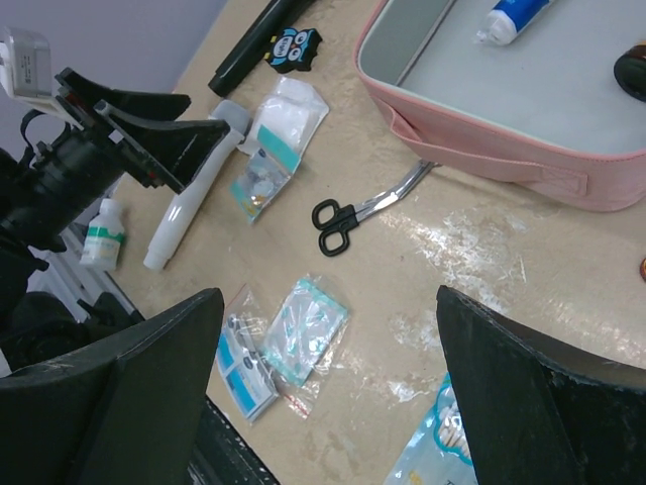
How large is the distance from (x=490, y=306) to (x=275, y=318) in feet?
0.686

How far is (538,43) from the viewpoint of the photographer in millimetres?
351

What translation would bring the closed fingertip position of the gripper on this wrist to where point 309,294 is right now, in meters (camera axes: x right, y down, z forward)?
(-0.020, 0.028, 0.250)

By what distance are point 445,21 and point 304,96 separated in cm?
17.1

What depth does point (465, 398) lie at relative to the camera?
11.5 cm

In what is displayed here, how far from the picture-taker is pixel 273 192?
1.447ft

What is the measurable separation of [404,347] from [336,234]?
0.429 ft

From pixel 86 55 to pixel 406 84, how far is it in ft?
1.566

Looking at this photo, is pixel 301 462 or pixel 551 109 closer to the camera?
pixel 551 109

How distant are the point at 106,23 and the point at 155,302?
0.413 metres

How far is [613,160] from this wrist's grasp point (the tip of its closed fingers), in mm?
199

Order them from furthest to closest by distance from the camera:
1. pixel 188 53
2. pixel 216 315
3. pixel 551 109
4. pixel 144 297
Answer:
pixel 188 53 → pixel 144 297 → pixel 551 109 → pixel 216 315

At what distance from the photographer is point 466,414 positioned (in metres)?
0.115

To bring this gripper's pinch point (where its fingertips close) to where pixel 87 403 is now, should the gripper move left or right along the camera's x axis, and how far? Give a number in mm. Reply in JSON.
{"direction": "left", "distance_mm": 40}

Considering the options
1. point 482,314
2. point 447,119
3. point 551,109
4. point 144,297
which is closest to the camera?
point 482,314

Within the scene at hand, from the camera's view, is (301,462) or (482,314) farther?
(301,462)

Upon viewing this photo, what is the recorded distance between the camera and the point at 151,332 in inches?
3.84

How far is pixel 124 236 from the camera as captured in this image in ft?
1.910

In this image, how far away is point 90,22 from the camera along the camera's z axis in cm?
55.7

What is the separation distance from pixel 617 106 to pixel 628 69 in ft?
0.103

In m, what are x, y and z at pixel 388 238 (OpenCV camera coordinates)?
(0.054, -0.009, 0.379)

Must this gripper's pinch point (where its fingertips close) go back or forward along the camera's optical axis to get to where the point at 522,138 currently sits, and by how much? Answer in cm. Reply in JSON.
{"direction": "forward", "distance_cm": 10.9}

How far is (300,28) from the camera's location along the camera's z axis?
20.44 inches

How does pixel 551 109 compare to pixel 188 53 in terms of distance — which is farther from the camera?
pixel 188 53

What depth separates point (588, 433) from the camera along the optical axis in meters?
0.061

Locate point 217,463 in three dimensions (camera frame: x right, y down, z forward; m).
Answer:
(-0.115, 0.216, 0.397)

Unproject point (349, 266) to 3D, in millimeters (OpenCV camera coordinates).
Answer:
(18, 17, 390)
